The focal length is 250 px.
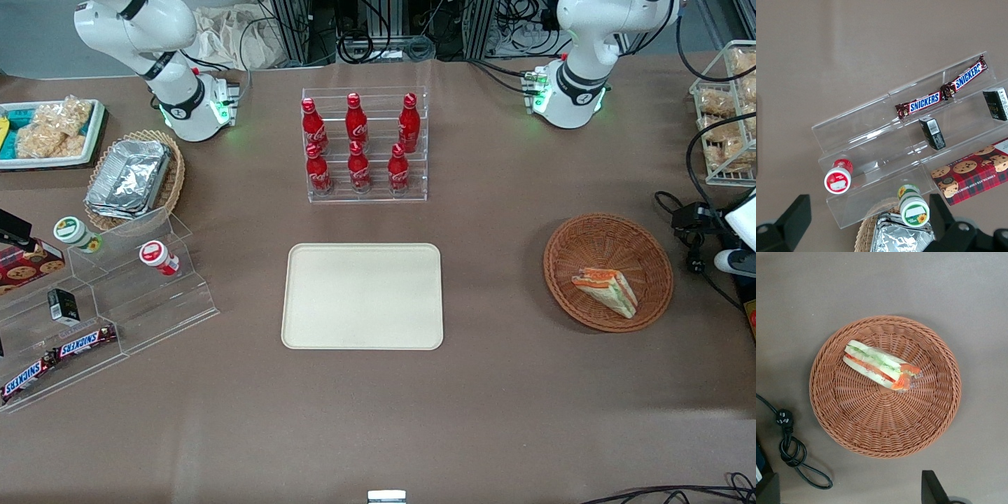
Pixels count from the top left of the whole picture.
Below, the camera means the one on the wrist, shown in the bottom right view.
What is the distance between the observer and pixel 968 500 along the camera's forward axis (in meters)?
0.599

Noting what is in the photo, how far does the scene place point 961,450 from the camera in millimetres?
565

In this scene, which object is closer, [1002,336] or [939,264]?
[939,264]

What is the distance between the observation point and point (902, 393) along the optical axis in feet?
1.692

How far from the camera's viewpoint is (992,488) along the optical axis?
0.590 meters

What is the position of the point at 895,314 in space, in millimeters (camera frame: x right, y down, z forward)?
(26, -127, 495)

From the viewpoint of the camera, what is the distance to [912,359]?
0.494 m

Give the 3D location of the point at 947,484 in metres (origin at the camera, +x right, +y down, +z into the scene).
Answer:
(0.157, 0.257, 0.587)

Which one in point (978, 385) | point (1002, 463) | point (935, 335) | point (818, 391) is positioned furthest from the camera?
point (1002, 463)

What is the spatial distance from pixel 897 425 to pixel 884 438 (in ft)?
0.128

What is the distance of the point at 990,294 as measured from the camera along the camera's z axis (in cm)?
48.0

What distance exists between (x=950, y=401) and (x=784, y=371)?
347 millimetres

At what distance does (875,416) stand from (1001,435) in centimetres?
29.2

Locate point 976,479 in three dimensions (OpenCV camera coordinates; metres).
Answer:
(0.225, 0.244, 0.583)

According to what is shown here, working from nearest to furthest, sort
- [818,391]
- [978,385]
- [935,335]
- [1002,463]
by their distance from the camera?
[935,335] → [818,391] → [978,385] → [1002,463]

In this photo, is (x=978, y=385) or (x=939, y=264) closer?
(x=939, y=264)

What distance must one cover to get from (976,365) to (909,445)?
0.218 m

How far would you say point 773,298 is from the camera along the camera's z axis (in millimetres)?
488

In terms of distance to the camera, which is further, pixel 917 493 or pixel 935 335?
pixel 917 493

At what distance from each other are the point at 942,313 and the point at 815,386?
0.287m

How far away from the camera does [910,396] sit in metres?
0.516

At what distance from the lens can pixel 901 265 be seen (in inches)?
18.54

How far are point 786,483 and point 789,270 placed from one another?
47.4 centimetres
